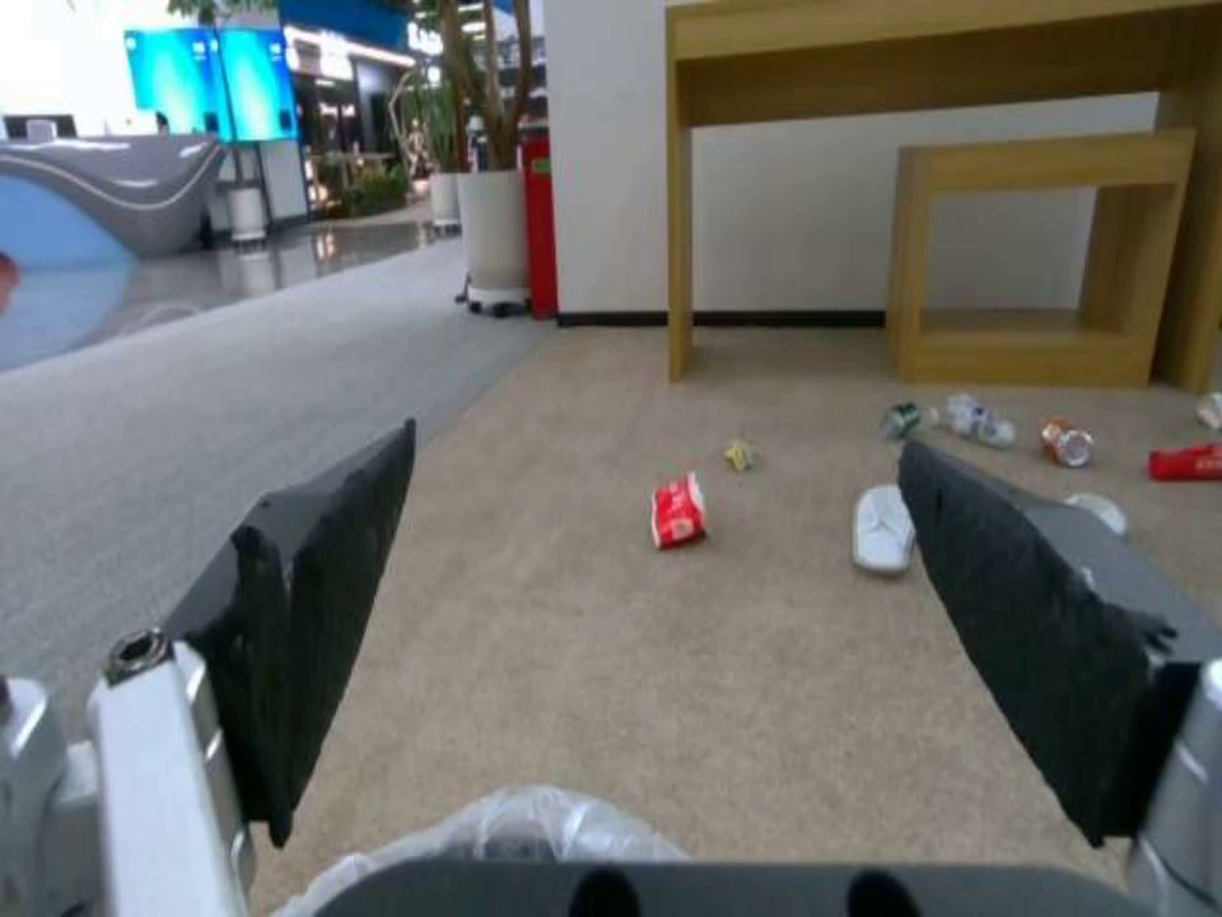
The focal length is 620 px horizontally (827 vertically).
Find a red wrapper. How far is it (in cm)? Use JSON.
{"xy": [676, 520], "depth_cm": 107.0}
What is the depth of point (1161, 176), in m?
1.45
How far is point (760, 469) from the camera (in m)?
1.31
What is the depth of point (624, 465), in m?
1.37
